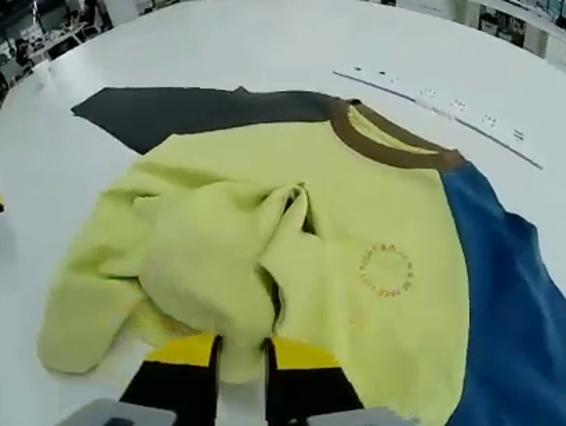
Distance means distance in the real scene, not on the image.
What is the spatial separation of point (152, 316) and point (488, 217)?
0.24 m

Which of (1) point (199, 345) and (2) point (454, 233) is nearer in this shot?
(1) point (199, 345)

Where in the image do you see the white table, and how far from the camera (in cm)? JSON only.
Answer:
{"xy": [249, 53], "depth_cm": 44.7}

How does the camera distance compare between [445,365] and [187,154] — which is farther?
[187,154]

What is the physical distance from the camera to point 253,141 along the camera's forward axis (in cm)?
26.1

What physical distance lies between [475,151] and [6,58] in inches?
242.18

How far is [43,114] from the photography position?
1.444 ft

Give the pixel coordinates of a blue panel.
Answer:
(525, 329)

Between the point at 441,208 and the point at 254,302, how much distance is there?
0.15 metres

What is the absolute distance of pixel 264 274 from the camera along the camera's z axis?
0.14 metres

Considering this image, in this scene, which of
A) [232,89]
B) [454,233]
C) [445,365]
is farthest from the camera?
[232,89]

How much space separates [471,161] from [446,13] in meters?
2.08

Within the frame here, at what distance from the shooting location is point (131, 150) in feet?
0.94

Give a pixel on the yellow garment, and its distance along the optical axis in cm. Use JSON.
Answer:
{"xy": [264, 245], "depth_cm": 14.2}

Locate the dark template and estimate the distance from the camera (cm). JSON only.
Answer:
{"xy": [182, 111], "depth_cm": 32.5}

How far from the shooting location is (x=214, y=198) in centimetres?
16.0

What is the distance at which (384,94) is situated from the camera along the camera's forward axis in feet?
1.03

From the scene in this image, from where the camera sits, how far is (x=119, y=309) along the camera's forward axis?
142mm

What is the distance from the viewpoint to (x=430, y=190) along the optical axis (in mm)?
204

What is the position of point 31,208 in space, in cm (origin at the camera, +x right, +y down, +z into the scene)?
(-28.5, -0.2, 24.1)

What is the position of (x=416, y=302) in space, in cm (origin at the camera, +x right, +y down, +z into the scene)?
(7.9, 5.2, 15.3)
